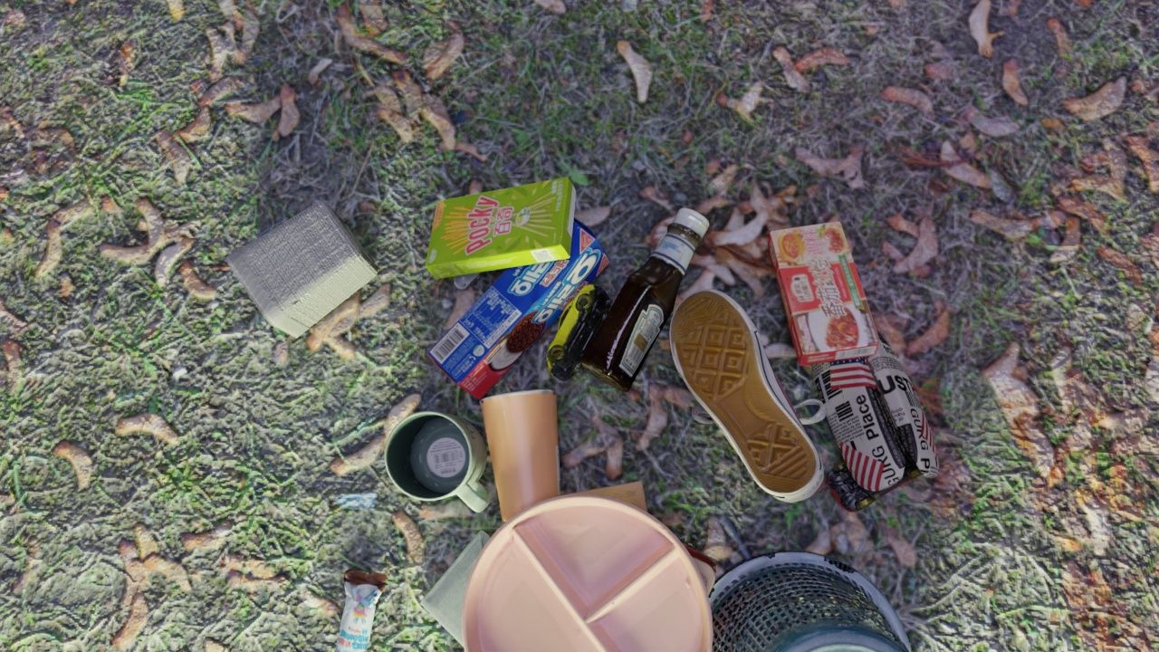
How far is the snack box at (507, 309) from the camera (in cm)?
85.7
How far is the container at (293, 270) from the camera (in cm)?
86.8
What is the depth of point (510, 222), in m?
0.843
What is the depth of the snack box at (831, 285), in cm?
83.6
